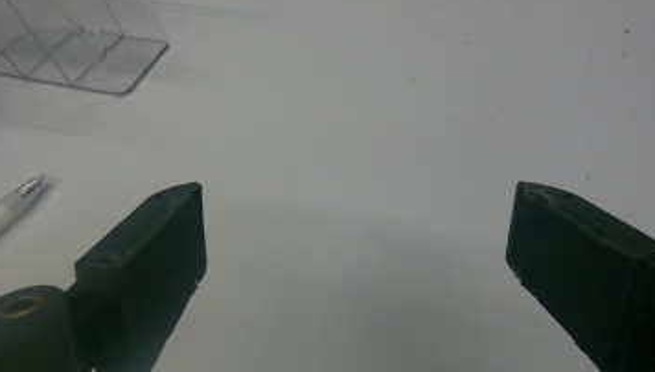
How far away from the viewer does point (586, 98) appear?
8.60 inches

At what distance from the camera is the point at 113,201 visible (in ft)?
0.647

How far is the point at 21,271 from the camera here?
0.177 m

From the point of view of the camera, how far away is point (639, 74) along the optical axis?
8.93 inches

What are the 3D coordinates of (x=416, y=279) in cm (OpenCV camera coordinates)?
(3.6, 3.8, 16.5)

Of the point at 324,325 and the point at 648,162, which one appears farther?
the point at 648,162

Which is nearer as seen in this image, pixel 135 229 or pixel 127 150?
pixel 135 229

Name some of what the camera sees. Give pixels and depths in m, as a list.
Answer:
- organizer (68, 34): 0.230 m

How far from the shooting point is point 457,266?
0.547ft

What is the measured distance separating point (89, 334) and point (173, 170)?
15.4 cm

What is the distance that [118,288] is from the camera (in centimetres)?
6.2

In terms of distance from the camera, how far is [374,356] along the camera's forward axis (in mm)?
148

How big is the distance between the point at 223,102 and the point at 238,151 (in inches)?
1.65

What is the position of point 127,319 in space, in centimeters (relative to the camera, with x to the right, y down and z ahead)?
(-3.2, 2.2, 6.4)

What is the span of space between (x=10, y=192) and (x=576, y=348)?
10.62 inches

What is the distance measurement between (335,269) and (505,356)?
0.070 meters

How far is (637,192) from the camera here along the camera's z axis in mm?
183

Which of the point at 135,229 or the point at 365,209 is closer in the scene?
the point at 135,229
